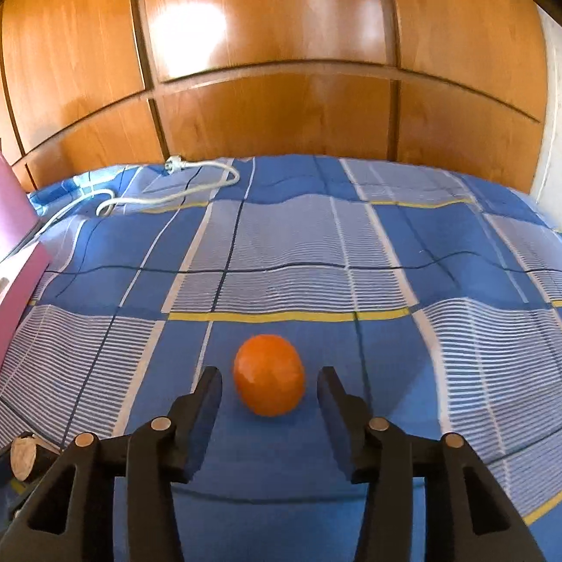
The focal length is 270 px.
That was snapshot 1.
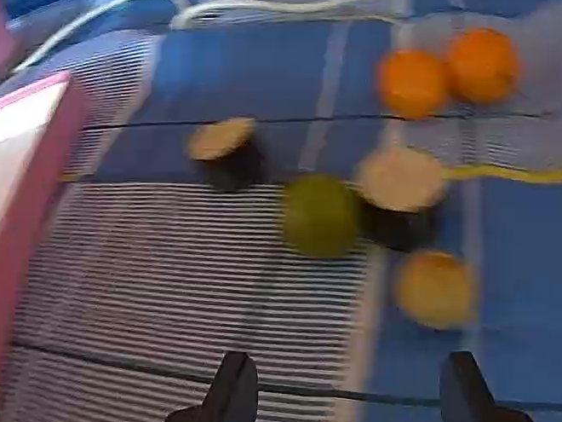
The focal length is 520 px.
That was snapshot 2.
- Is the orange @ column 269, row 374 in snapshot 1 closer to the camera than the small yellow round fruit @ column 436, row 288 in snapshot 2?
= Yes
